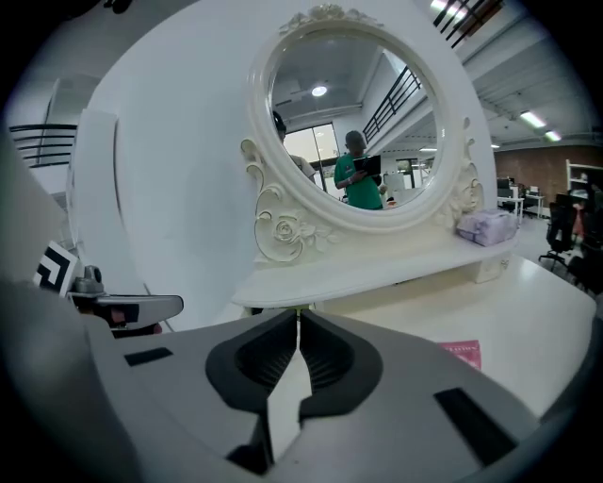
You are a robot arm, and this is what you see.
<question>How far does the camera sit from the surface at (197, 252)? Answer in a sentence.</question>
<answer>I'd say 43.4 centimeters.</answer>
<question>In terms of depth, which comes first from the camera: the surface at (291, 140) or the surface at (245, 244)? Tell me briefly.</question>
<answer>The surface at (245, 244), I think.</answer>
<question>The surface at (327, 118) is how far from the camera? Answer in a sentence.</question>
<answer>It's about 471.2 centimeters away.</answer>
